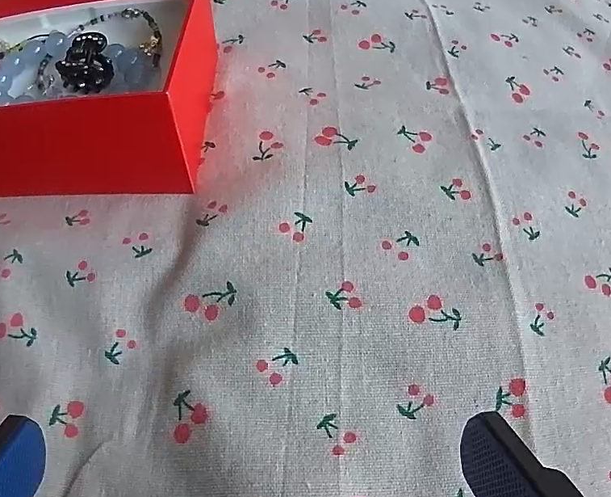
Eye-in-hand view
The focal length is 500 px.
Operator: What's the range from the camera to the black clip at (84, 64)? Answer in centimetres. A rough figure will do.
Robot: 18
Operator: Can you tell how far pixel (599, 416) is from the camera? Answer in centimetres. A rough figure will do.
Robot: 15
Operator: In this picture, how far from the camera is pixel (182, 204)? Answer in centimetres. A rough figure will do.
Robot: 20
